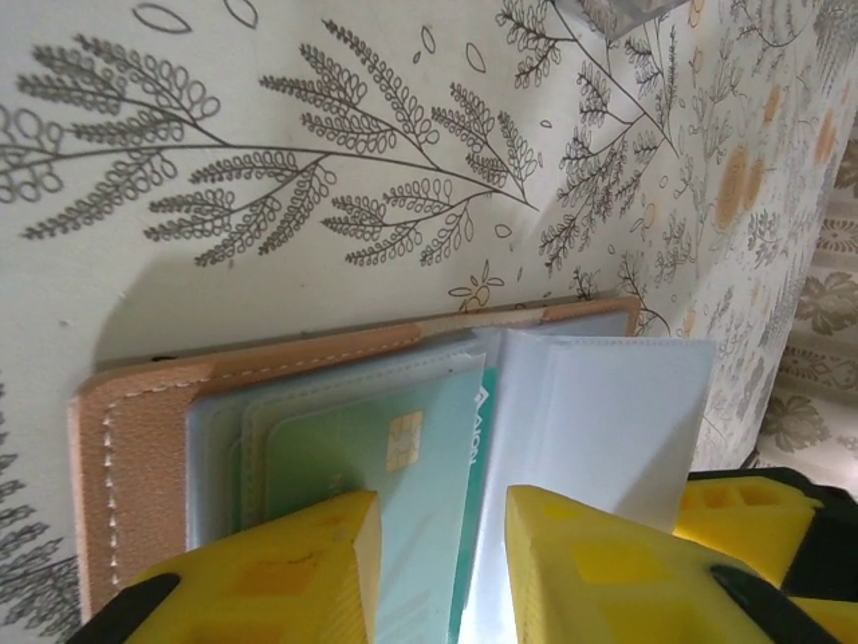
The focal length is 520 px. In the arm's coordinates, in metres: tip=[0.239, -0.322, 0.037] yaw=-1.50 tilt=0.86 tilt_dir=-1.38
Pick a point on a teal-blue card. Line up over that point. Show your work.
Teal-blue card: at (400, 446)
Where the gripper would land: (400, 488)
Offset right in the picture ≈ 0.001 m
Offset up in the picture ≈ 0.009 m
Picture right, in the arm's axes = (cos(yaw), sin(yaw)) = (cos(-1.50), sin(-1.50)) = (0.071, -0.997)
Picture up, in the arm's axes = (-sin(yaw), cos(yaw)) = (0.997, 0.071)
Move = offset right × picture right + offset up × picture up = 0.001 × (0.071, -0.997) + 0.009 × (0.997, 0.071) = (0.009, 0.000) m
New position = tip + move = (0.239, -0.322) + (0.009, 0.000) = (0.248, -0.322) m
Length of the move = √(0.009² + 0.000²) = 0.009 m
Lined up before the move (within 0.02 m)? 0.009 < 0.02, so yes
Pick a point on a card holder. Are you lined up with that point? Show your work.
Card holder: at (126, 415)
Where the gripper would land: (400, 488)
Offset right in the picture ≈ -0.040 m
Offset up in the picture ≈ 0.031 m
Picture right, in the arm's axes = (cos(yaw), sin(yaw)) = (cos(-1.50), sin(-1.50)) = (0.071, -0.997)
Picture up, in the arm's axes = (-sin(yaw), cos(yaw)) = (0.997, 0.071)
Move = offset right × picture right + offset up × picture up = -0.040 × (0.071, -0.997) + 0.031 × (0.997, 0.071) = (0.028, 0.042) m
New position = tip + move = (0.239, -0.322) + (0.028, 0.042) = (0.267, -0.280) m
Length of the move = √(0.028² + 0.042²) = 0.050 m
Lined up (within 0.02 m)? 0.050 ≥ 0.02, so no
